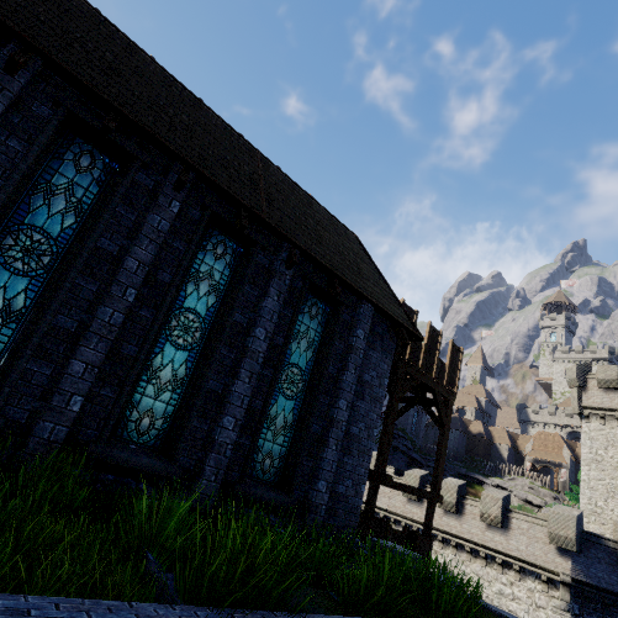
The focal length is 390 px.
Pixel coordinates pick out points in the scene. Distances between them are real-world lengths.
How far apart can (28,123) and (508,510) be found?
1230 inches

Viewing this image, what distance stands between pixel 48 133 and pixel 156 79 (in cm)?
372

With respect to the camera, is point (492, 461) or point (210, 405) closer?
point (210, 405)

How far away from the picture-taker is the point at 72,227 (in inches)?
260

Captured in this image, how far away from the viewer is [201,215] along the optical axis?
806 cm

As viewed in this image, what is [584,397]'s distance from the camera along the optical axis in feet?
109

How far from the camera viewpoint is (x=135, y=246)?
686cm

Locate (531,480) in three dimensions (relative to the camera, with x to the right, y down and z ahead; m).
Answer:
(33.15, 25.73, 62.23)

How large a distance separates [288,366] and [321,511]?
3371mm

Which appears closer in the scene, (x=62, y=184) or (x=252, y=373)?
(x=62, y=184)

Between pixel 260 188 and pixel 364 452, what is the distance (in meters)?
7.57

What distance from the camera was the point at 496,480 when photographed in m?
63.5

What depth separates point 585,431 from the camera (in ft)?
107

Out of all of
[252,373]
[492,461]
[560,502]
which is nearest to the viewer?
[252,373]

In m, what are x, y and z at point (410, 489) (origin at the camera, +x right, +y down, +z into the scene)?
(4.19, 7.56, 17.09)

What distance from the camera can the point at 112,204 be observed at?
6.76m

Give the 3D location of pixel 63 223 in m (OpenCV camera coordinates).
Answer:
(-4.24, -1.47, 6.51)

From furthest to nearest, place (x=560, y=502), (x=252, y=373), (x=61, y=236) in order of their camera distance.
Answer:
(x=560, y=502) → (x=252, y=373) → (x=61, y=236)

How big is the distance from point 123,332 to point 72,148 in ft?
11.1

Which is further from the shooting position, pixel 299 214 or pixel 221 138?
pixel 299 214

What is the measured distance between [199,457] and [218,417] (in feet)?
2.65

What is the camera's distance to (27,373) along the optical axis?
582 centimetres

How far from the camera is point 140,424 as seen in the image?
23.3 feet
